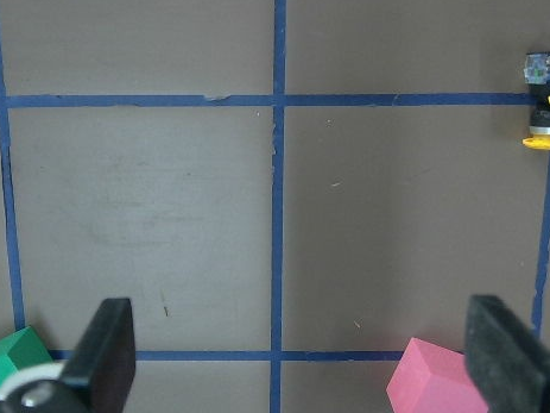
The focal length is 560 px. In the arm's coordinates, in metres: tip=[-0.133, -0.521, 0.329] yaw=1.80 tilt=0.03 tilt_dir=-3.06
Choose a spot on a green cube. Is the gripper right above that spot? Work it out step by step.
Green cube: pixel (20, 350)
Going straight down, the gripper lands at: (279, 150)
Gap right in the picture ~ -0.227 m
Gap up in the picture ~ -0.167 m
Picture right, in the arm's axes = (cos(yaw), sin(yaw)) = (cos(1.80), sin(1.80)) = (-0.227, 0.974)
Picture up, in the arm's axes = (-sin(yaw), cos(yaw)) = (-0.974, -0.227)
Move = gap right * picture right + gap up * picture up = -0.227 * (-0.227, 0.974) + (-0.167) * (-0.974, -0.227) = (0.214, -0.183) m
Goal = tip + move = (-0.133, -0.521) + (0.214, -0.183) = (0.081, -0.704) m
Distance to move = sqrt(0.214**2 + (-0.183)**2) = 0.282 m
Lined up (within 0.02 m)? 0.282 >= 0.02, so no
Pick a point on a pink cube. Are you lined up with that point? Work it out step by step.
Pink cube: pixel (437, 404)
Going straight down, the gripper lands at: (279, 150)
Gap right in the picture ~ 0.126 m
Gap up in the picture ~ -0.203 m
Picture right, in the arm's axes = (cos(yaw), sin(yaw)) = (cos(1.80), sin(1.80)) = (-0.227, 0.974)
Picture up, in the arm's axes = (-sin(yaw), cos(yaw)) = (-0.974, -0.227)
Move = gap right * picture right + gap up * picture up = 0.126 * (-0.227, 0.974) + (-0.203) * (-0.974, -0.227) = (0.169, 0.169) m
Goal = tip + move = (-0.133, -0.521) + (0.169, 0.169) = (0.036, -0.352) m
Distance to move = sqrt(0.169**2 + 0.169**2) = 0.239 m
Lined up (within 0.02 m)? 0.239 >= 0.02, so no
